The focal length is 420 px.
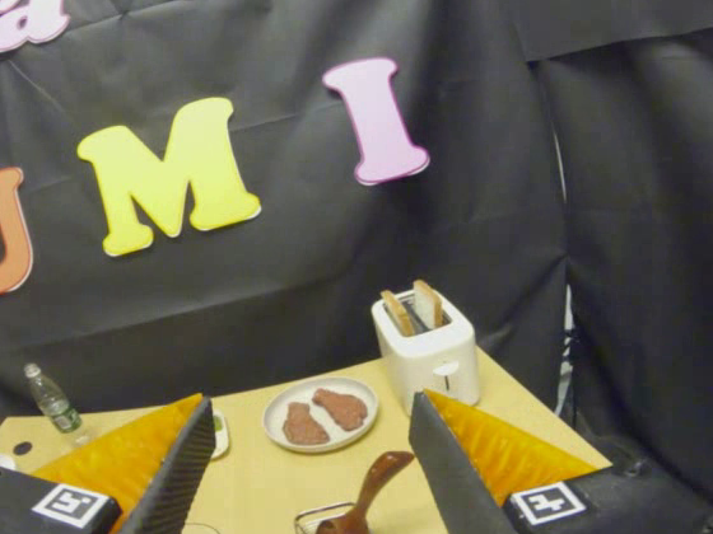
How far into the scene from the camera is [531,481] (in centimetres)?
8.4

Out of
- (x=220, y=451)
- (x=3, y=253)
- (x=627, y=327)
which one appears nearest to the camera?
(x=220, y=451)

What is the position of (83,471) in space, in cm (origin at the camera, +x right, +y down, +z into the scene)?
(-6.9, 6.4, 7.8)

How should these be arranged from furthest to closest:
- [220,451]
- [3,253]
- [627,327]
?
[627,327] > [3,253] > [220,451]

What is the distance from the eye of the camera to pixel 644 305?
78.7 cm

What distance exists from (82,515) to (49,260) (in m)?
0.938

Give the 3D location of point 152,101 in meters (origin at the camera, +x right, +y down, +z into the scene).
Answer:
(-0.440, -0.411, 0.744)

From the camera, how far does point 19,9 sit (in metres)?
0.547

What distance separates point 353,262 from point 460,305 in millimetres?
309

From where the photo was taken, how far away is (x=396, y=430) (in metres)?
0.616

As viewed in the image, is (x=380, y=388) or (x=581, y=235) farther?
(x=581, y=235)

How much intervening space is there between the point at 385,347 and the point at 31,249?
80.9 centimetres

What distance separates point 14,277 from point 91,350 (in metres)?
0.274

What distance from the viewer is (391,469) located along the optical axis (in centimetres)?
33.2

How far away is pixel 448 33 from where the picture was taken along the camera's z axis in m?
0.841

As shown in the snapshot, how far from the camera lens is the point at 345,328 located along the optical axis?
94.1 centimetres

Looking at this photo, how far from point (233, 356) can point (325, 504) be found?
492mm

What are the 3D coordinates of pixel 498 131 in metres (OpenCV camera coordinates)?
(0.356, -0.366, 0.909)

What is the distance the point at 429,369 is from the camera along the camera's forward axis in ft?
1.871

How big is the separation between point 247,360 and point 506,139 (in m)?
0.859

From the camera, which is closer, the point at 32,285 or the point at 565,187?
the point at 32,285

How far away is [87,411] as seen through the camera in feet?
2.667

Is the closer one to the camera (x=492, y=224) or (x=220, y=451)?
(x=220, y=451)
